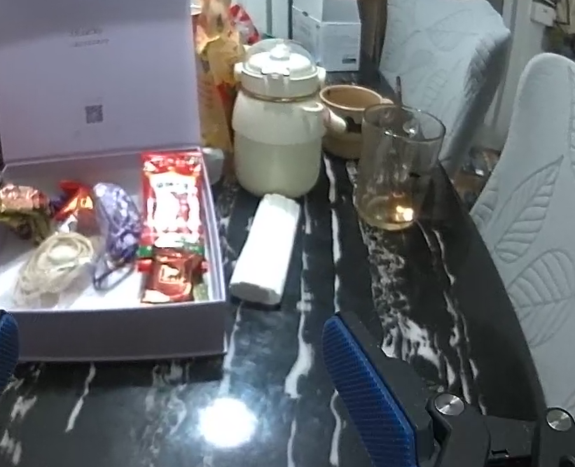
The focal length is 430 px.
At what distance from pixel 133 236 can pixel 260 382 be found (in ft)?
0.576

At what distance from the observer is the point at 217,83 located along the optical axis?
1.387ft

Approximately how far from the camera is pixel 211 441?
259 millimetres

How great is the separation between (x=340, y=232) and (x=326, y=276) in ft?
0.222

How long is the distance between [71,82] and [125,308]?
0.265 metres

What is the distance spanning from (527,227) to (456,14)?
1.496ft

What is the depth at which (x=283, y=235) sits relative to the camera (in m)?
0.404

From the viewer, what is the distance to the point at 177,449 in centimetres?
25.1

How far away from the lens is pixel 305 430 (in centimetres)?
27.3

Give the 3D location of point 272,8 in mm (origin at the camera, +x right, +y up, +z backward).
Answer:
(-14, 559, -980)

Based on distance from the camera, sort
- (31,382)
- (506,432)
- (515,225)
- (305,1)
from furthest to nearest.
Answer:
(305,1)
(515,225)
(31,382)
(506,432)

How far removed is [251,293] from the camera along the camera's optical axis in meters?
0.353

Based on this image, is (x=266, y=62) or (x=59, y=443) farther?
(x=266, y=62)

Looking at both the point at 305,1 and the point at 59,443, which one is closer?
the point at 59,443

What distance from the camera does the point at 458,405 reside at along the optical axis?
9.0cm

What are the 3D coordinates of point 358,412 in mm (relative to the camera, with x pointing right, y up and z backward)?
(21, -47, -107)

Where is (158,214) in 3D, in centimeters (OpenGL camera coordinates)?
(-11.1, 1.6, -36.2)

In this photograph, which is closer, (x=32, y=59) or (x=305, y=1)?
(x=32, y=59)

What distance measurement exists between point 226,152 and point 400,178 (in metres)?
0.193

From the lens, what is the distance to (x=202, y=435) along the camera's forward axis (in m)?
0.262

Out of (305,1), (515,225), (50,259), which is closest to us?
(50,259)

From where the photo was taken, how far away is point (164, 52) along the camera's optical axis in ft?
1.317

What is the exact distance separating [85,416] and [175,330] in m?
0.089
